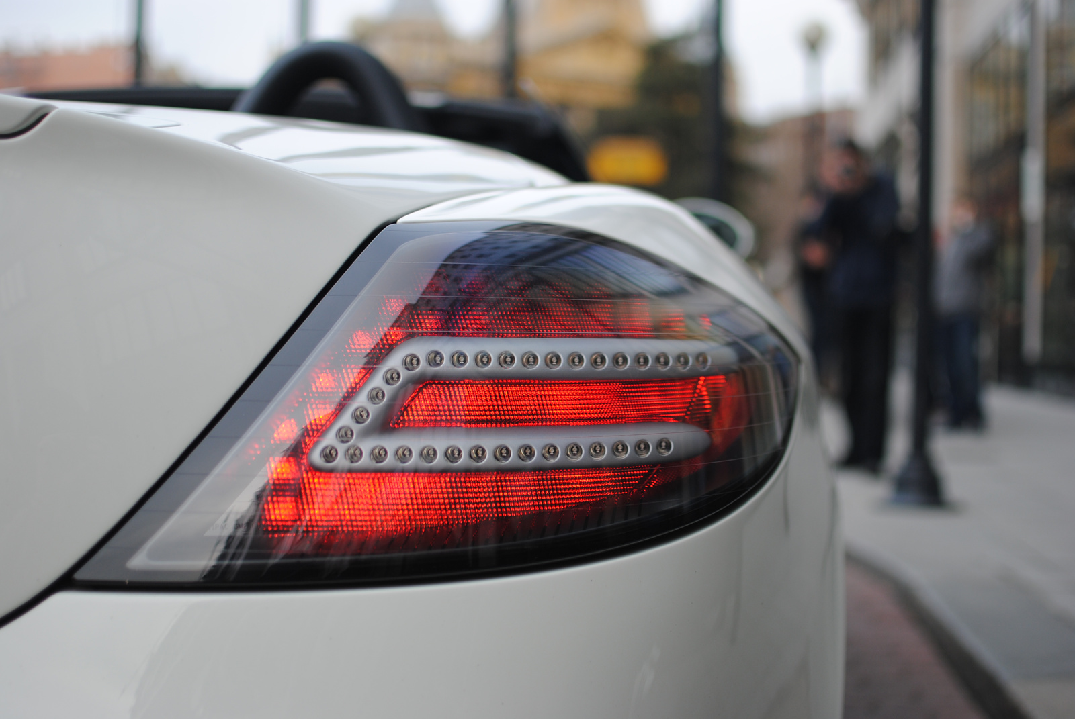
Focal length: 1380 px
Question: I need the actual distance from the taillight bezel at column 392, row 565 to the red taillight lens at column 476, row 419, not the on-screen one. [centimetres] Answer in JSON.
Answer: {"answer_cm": 8.9}

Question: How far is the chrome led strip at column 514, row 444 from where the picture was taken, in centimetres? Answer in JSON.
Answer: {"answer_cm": 74.4}

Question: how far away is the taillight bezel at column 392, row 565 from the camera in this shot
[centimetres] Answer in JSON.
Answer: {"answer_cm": 72.2}

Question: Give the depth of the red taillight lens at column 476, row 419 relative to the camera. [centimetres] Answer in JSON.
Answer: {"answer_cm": 74.1}

